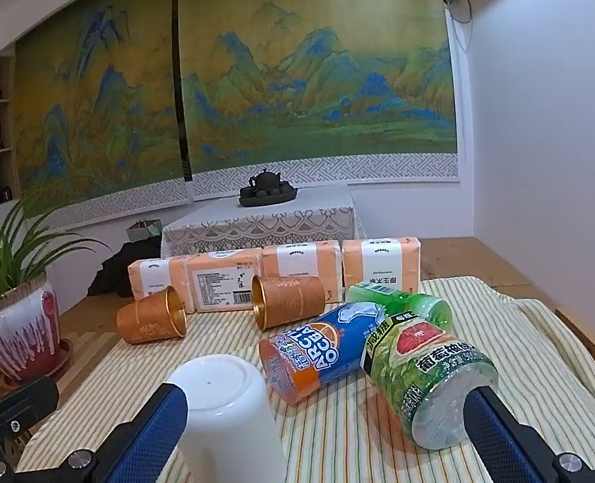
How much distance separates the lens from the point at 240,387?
0.634 ft

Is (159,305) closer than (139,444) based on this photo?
No

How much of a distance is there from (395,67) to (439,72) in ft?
0.803

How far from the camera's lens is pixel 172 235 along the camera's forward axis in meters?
1.230

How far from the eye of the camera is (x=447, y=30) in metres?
1.501

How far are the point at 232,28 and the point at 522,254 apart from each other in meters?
1.839

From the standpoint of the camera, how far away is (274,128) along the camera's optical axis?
177.1 cm

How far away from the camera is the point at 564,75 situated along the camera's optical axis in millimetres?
773

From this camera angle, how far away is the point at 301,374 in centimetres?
27.8

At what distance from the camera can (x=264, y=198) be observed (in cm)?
136.7

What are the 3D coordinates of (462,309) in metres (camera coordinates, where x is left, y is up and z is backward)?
(-0.230, -0.090, -0.435)

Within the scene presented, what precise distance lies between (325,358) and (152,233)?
1.738 m

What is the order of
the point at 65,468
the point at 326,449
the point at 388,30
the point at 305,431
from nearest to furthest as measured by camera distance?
the point at 65,468 < the point at 326,449 < the point at 305,431 < the point at 388,30

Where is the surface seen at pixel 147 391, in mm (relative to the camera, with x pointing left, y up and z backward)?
(171, -161, -332)

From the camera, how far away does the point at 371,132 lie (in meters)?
1.728

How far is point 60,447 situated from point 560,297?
4.455 ft

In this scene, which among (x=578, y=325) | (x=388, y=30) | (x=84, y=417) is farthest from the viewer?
(x=388, y=30)

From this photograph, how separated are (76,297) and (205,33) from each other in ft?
6.655

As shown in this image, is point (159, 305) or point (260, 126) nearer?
point (159, 305)

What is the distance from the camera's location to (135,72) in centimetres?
171.5

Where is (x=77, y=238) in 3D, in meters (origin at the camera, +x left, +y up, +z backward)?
(1.546, 0.074, -2.056)

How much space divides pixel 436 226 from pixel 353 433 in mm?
1746

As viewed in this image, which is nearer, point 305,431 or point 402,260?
point 305,431
